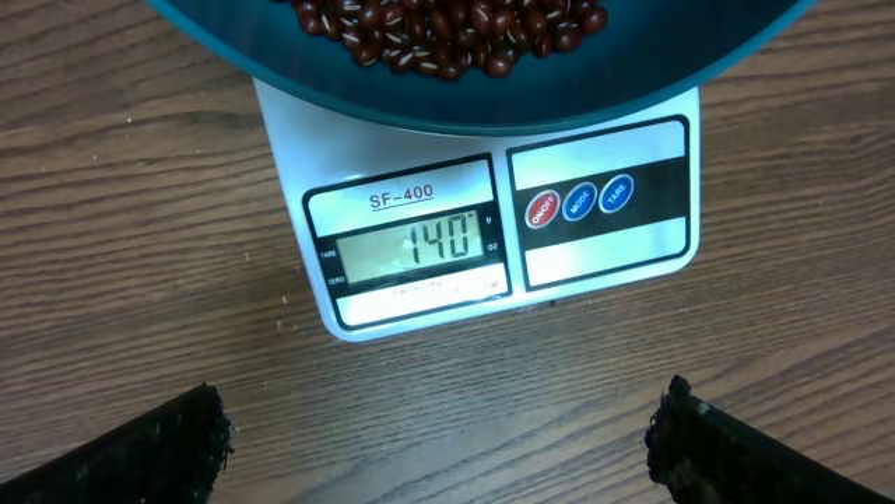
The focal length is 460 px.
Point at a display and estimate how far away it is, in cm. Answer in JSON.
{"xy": [434, 242], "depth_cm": 17.1}
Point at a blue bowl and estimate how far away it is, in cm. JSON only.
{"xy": [669, 42], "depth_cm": 10.5}
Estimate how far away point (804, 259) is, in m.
0.20
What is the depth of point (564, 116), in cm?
8.5
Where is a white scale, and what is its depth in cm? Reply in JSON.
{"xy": [457, 228], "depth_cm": 17.1}
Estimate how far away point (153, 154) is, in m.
0.17
